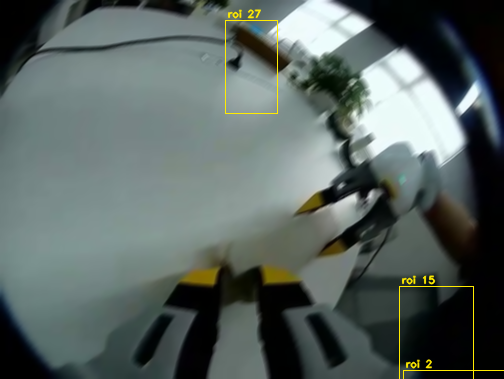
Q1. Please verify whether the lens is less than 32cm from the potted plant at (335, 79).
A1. nope

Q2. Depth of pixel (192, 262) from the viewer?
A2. 12.9cm

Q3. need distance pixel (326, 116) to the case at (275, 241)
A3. 96.9cm

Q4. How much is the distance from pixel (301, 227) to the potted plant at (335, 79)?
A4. 84.6cm

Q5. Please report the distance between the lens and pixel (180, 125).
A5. 17.8cm

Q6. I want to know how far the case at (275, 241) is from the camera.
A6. 15.5cm

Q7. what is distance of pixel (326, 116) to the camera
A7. 85.2cm

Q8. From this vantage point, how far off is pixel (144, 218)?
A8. 11.7cm

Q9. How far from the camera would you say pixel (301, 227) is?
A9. 20.8cm

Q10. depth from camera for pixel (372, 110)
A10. 177.4cm

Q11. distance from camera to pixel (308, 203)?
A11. 22.5cm

